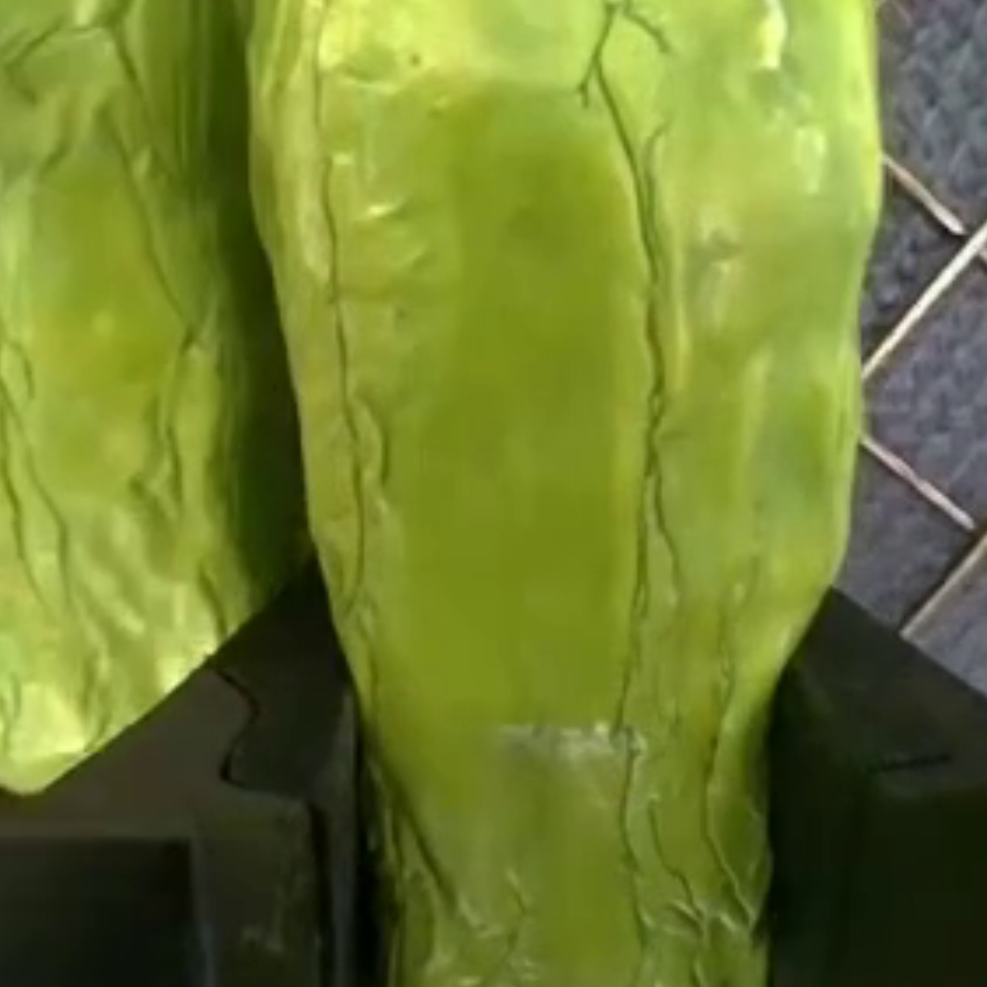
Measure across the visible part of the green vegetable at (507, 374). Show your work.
Actual size ≈ 3.4 cm
Endpoints: (295, 374), (855, 374)
Apparent size = 855 − 295 = 560 px
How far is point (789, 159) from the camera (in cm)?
6.4
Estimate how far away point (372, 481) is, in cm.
6.7
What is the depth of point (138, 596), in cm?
9.0
